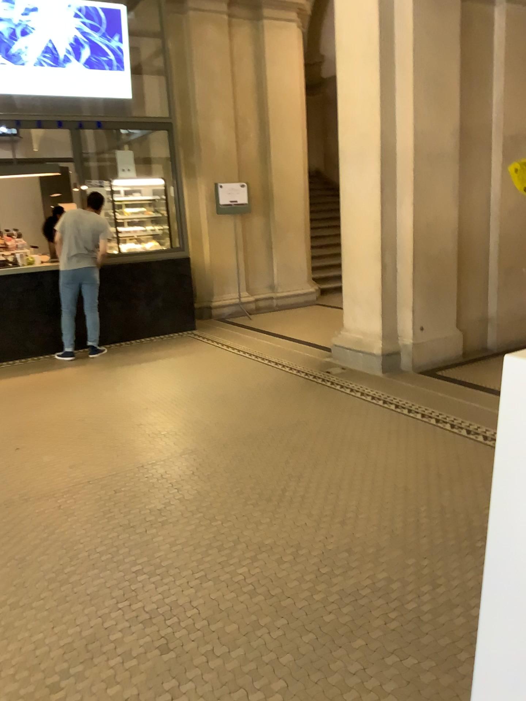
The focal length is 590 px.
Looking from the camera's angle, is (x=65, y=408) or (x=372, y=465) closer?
(x=372, y=465)

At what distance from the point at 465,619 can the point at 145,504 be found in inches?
63.6

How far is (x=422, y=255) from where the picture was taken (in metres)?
4.82

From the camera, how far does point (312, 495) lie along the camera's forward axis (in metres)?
2.96

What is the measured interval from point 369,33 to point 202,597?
4266mm

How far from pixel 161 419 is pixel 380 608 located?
243 cm

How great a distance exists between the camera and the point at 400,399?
14.0ft

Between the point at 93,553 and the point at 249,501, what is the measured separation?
78cm

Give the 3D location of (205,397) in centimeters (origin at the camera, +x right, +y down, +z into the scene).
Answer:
(-46, 38, 463)

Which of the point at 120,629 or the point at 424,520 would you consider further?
the point at 424,520

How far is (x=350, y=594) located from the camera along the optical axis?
2191 mm

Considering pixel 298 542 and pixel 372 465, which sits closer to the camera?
pixel 298 542

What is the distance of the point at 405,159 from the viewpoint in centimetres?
471

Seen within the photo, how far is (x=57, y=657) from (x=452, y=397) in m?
3.13

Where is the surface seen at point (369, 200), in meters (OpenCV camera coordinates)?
(0.88, -1.24, 4.88)

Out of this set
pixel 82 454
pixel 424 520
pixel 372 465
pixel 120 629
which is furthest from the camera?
pixel 82 454

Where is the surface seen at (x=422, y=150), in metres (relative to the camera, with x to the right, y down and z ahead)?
(1.25, -1.57, 4.66)

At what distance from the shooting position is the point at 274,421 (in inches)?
158

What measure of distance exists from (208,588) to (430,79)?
405cm

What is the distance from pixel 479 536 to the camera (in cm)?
252

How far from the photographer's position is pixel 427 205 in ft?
15.6

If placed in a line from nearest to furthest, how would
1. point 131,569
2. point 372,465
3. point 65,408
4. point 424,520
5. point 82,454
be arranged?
point 131,569, point 424,520, point 372,465, point 82,454, point 65,408

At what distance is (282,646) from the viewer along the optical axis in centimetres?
195
